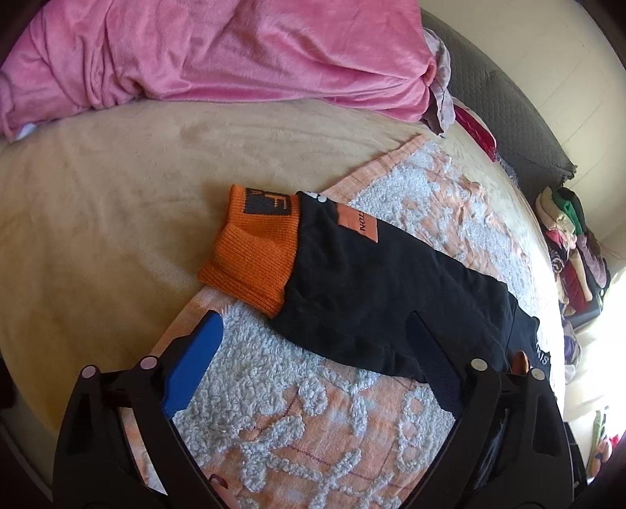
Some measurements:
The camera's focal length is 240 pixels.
depth of the spot at pixel column 319, row 369	5.0 inches
the spot at pixel column 352, row 50 z distance from camera	8.4 inches
the spot at pixel column 455, row 98 camera distance	46.8 inches
the spot at pixel column 364, row 103 z distance from camera	14.4 inches
true distance the spot at pixel column 391, row 437 to the spot at pixel column 135, row 258	7.6 inches
measured depth of the spot at pixel column 391, row 437	4.6 inches
